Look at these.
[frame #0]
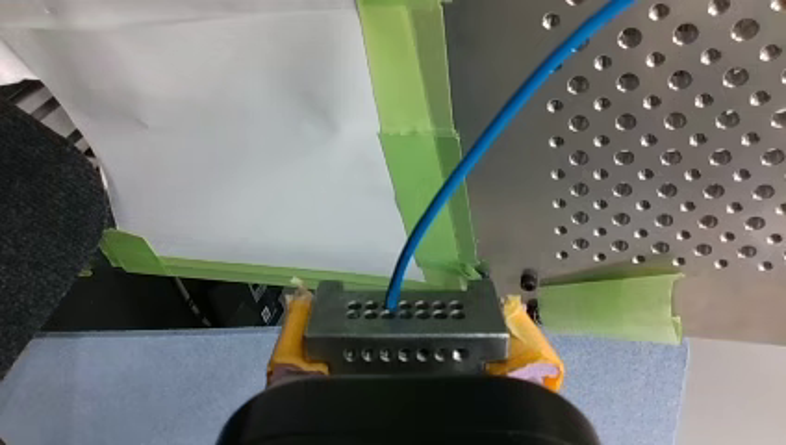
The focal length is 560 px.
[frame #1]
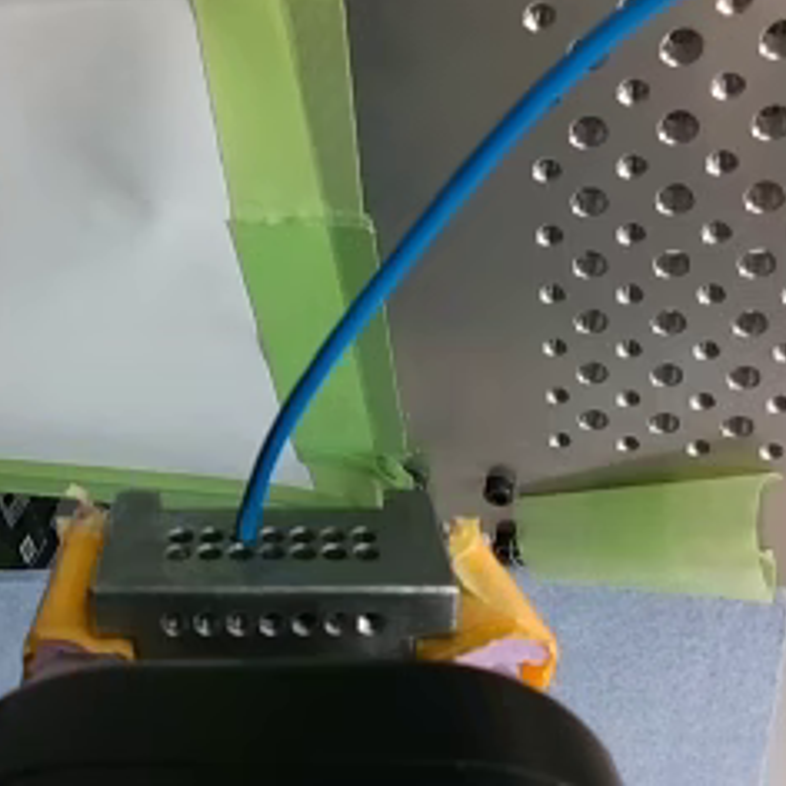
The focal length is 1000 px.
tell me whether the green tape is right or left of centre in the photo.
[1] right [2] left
[1] right
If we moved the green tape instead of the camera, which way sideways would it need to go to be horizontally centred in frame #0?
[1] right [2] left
[2] left
